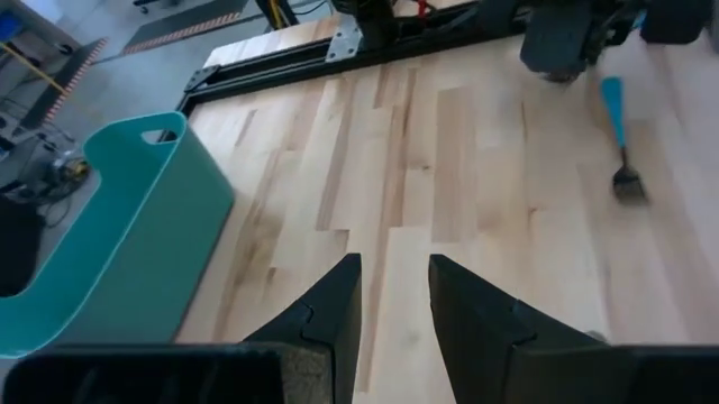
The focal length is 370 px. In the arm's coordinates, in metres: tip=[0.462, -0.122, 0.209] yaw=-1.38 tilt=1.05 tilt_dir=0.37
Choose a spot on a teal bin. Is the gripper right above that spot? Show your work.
Teal bin: pixel (108, 293)
Where the gripper would land: (464, 400)
Gap right in the image ~ -0.276 m
Gap up in the image ~ 0.080 m
Image right, in the arm's axes = (cos(yaw), sin(yaw)) = (cos(-1.38), sin(-1.38)) = (0.190, -0.982)
Image up, in the arm's axes = (-sin(yaw), cos(yaw)) = (0.982, 0.190)
Move = gap right * image right + gap up * image up = -0.276 * (0.190, -0.982) + 0.080 * (0.982, 0.190) = (0.026, 0.286) m
Target = tip + move = (0.462, -0.122) + (0.026, 0.286) = (0.488, 0.164) m
Length of the move = sqrt(0.026**2 + 0.286**2) = 0.287 m
Lined up (within 0.02 m)? 0.287 >= 0.02, so no
